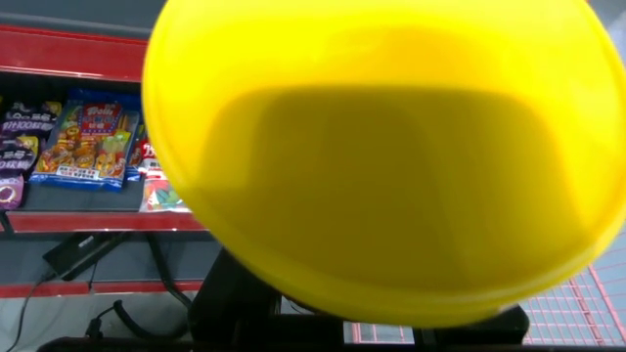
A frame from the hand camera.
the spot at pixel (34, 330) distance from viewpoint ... 88.9 centimetres.
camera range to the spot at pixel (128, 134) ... 67.6 centimetres.
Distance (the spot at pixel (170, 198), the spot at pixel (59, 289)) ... 56.9 centimetres.
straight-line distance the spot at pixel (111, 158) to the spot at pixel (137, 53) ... 43.3 centimetres.
